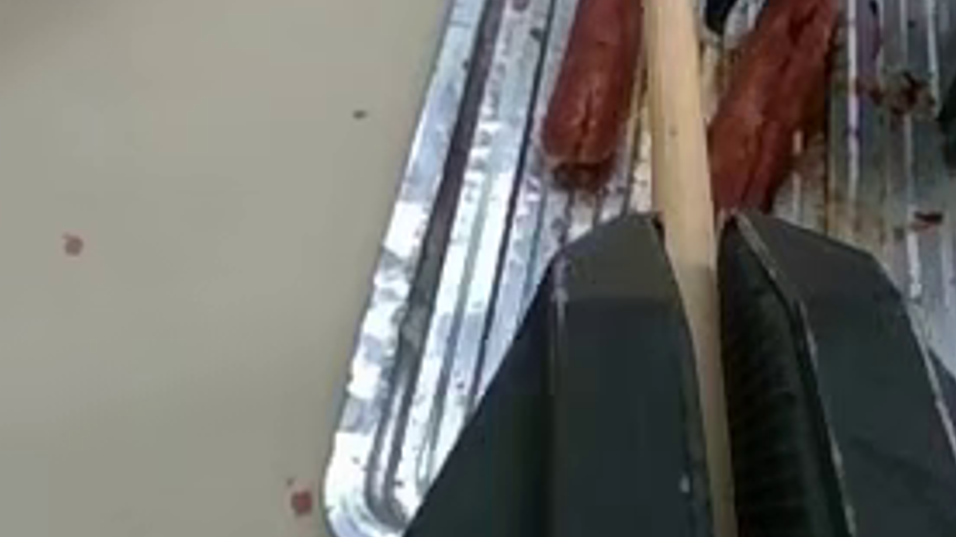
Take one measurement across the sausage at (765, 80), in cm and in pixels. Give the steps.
Real size: about 2.2 cm
Edges: (731, 68), (822, 100)
Size in pixels = sqrt((822 - 731)^2 + (100 - 68)^2) = 96 px
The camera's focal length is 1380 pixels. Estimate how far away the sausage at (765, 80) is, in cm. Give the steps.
Distance from the camera = focal length * real size / size in pixels = 1380 * 2.2 / 96 = 31.6 cm
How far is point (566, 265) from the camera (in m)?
0.086
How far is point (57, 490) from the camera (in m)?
0.258
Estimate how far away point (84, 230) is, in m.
0.300
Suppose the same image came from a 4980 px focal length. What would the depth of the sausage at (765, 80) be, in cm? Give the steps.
Distance from the camera = focal length * real size / size in pixels = 4980 * 2.2 / 96 = 114.1 cm
